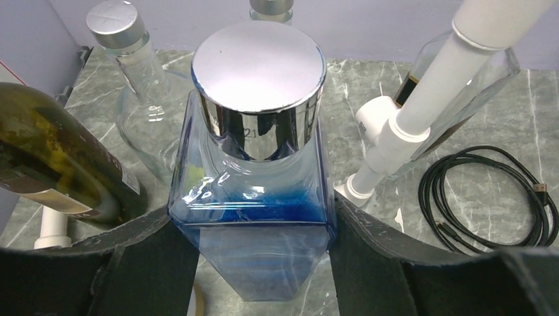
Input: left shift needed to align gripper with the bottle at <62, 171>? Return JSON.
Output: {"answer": true}
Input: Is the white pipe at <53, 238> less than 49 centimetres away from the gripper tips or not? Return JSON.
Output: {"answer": true}
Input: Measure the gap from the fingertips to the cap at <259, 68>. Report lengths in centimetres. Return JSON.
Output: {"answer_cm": 8}
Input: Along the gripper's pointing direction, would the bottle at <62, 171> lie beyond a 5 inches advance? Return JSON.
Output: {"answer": false}
